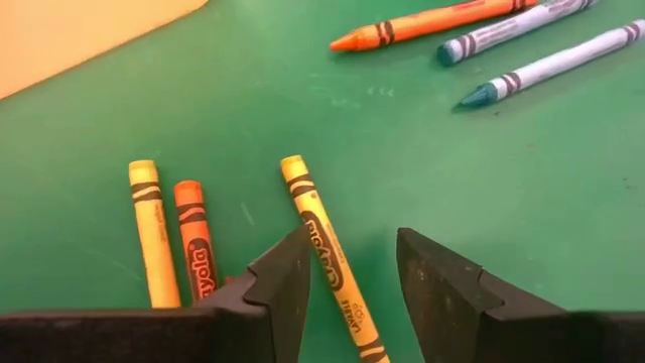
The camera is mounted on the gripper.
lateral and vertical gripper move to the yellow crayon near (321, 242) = 0.4 in to the left, then 0.1 in down
